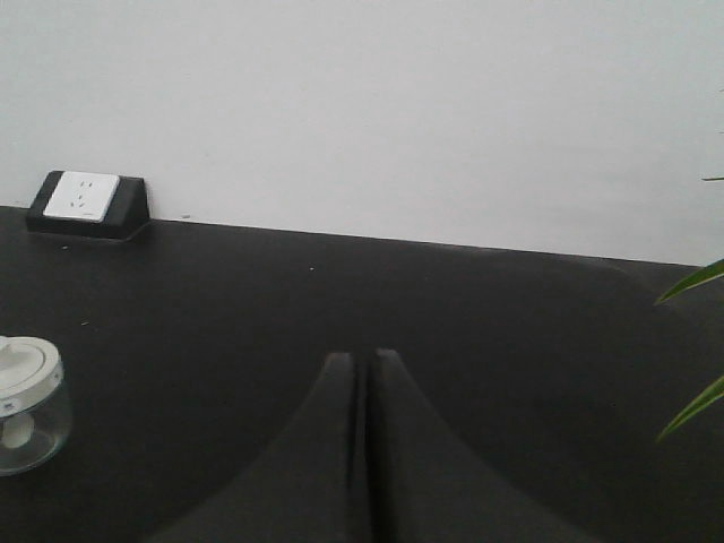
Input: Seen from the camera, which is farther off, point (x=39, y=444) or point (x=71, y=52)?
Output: point (x=71, y=52)
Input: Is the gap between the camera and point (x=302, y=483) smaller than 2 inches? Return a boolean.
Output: false
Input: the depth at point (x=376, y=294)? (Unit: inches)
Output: about 28.0 inches
